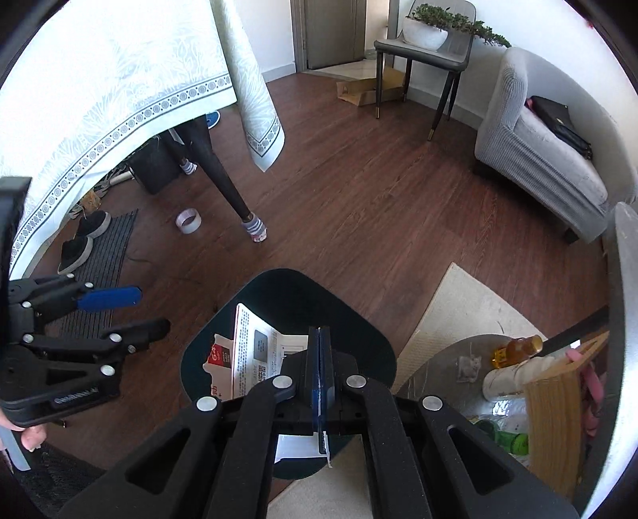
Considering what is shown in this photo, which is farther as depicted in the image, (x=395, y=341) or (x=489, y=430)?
(x=395, y=341)

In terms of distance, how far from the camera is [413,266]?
0.64m

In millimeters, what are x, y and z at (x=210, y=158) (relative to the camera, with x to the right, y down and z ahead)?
(-225, -231, 438)

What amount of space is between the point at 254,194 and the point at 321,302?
0.60 metres

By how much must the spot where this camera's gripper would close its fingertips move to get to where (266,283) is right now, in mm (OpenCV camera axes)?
(-73, -17, 207)

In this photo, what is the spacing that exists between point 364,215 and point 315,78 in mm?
1486

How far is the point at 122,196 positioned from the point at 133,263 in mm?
497

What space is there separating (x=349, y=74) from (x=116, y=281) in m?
2.07

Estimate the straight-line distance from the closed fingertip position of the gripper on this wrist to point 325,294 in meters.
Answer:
0.19

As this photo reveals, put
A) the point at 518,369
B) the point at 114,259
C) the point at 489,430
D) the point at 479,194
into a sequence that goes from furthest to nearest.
the point at 479,194 > the point at 114,259 > the point at 518,369 > the point at 489,430

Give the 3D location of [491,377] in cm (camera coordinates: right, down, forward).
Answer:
(32.0, 20.0, 33.6)

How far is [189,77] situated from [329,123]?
3.172ft

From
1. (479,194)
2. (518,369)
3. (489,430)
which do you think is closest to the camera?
(489,430)

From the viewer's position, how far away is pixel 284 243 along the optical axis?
68.9cm

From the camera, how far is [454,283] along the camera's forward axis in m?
0.61

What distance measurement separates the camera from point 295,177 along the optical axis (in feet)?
2.72

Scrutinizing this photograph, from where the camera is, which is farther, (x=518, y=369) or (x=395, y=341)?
(x=395, y=341)

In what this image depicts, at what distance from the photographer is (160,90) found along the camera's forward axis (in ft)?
0.67

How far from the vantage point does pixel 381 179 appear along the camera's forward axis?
81.6cm

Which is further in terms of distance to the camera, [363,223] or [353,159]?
[353,159]

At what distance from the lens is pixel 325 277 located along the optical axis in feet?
2.08

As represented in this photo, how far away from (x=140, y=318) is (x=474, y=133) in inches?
70.31

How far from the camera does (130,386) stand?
1.576ft

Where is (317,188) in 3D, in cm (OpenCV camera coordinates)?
(-0.3, -27.4, 79.7)

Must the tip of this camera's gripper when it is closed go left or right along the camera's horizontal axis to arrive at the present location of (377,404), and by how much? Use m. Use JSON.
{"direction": "right", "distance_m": 0.017}

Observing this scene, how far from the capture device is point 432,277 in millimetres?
622

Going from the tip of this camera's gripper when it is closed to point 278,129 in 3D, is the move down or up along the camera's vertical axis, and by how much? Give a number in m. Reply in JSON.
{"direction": "up", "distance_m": 0.275}
